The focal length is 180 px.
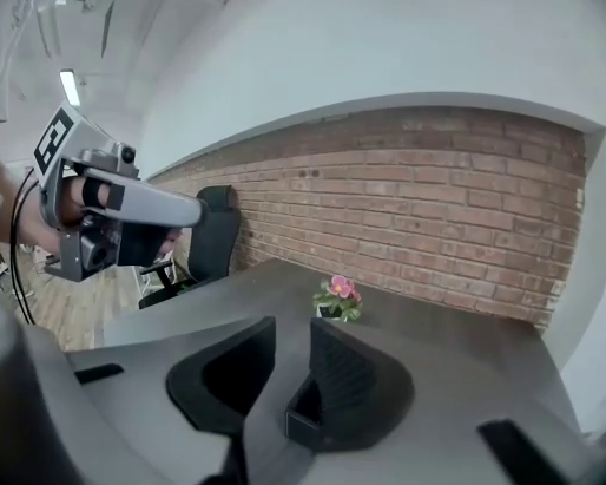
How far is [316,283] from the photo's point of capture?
73.6 cm

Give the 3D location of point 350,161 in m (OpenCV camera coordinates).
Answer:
(0.193, -0.322, 0.660)

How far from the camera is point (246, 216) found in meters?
1.10

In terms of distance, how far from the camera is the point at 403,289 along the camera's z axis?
644 mm

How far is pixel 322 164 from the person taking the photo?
732 millimetres

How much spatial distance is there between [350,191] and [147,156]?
3.52 m

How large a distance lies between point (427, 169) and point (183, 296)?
97.5 centimetres

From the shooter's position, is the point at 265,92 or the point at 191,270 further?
the point at 191,270

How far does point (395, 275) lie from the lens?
654mm

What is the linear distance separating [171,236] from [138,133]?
5363mm

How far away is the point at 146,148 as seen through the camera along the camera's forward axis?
228.2 cm

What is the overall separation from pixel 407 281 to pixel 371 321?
231 millimetres

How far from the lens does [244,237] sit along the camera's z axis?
1159 millimetres

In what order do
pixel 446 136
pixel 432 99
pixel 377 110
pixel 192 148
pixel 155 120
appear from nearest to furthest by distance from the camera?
pixel 432 99, pixel 446 136, pixel 377 110, pixel 192 148, pixel 155 120

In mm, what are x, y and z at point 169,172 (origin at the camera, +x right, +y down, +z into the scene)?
(-1835, -947, 1966)

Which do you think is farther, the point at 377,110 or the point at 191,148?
the point at 191,148

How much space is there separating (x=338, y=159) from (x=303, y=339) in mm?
660

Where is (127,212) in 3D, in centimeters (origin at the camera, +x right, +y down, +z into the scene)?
(-13.0, -2.1, 9.7)

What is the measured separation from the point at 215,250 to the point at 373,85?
46.15 inches

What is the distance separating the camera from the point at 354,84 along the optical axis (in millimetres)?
450

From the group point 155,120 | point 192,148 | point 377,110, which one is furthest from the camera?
point 155,120

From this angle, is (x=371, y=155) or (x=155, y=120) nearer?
(x=371, y=155)

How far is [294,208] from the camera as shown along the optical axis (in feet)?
2.85
